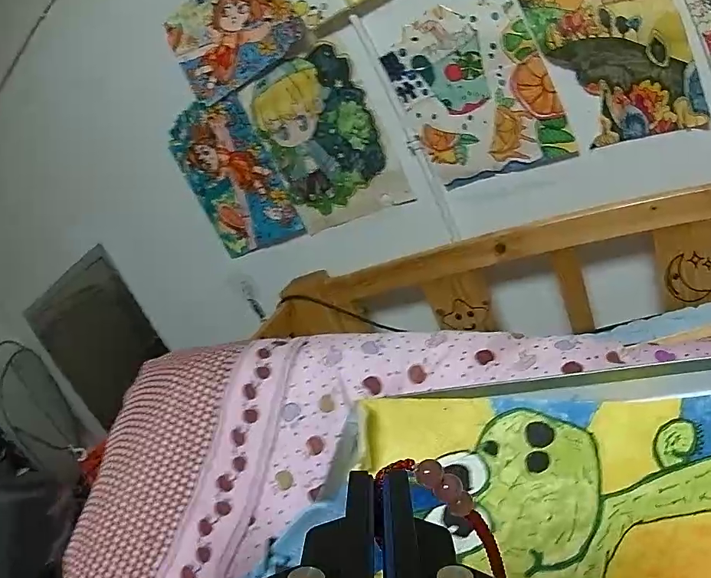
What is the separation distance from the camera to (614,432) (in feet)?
0.97

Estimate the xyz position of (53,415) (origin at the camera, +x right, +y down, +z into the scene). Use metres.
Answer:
(-1.434, 0.539, 1.831)

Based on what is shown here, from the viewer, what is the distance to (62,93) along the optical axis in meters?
1.10

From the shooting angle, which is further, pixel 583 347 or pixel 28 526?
pixel 583 347

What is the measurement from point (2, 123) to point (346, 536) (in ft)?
6.08

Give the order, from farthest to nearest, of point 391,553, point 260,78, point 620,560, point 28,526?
point 260,78
point 620,560
point 28,526
point 391,553

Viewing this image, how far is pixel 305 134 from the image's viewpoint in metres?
0.91

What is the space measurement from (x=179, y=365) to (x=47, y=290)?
1.49 metres

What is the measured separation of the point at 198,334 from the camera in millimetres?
1346

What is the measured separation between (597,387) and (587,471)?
0.213 feet

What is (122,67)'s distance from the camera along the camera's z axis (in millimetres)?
985

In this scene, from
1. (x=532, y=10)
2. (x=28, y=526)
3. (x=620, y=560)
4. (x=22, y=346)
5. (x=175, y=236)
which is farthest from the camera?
(x=22, y=346)

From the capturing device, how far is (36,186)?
133.6 cm

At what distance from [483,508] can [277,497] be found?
7.45 inches

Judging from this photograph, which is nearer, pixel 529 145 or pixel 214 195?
pixel 529 145

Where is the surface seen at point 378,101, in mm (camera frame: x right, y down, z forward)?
(41, -349, 824)

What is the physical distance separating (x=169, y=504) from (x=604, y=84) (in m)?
0.85

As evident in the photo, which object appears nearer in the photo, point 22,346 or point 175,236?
point 175,236

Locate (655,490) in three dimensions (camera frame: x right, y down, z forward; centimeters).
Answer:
(20.1, 12.7, 24.6)

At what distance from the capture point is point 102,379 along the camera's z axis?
177.1cm

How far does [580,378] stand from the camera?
0.32 meters

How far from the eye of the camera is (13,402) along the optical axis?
1640 mm

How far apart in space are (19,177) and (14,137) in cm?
15.6
